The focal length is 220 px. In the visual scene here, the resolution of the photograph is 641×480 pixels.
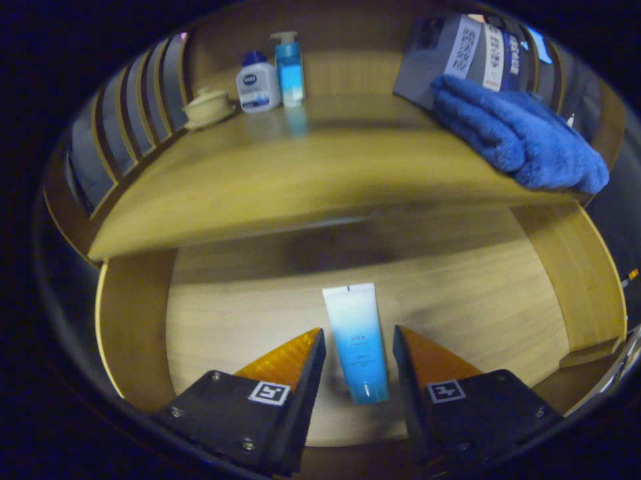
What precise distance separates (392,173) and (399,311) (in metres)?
0.137

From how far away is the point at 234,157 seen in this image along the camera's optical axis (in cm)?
17.4

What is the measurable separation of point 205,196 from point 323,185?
87mm

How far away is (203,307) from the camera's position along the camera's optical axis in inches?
8.39

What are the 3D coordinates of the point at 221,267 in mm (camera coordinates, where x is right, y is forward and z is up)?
(-121, 244, -35)

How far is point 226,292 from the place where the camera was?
8.75 inches

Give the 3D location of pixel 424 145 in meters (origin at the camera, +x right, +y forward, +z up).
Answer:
(0.086, 0.157, 0.096)

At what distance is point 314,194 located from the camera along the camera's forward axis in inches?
4.96

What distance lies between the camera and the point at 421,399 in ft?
0.173

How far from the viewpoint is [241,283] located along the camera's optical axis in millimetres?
227

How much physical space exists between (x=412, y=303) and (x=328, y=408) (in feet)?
0.456

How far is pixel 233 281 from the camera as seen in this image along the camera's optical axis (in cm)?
23.0

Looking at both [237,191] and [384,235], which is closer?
[237,191]

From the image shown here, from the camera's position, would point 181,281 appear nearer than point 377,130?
No

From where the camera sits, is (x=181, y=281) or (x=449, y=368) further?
(x=181, y=281)

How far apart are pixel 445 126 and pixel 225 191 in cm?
23.9

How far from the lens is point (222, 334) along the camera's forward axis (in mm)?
192
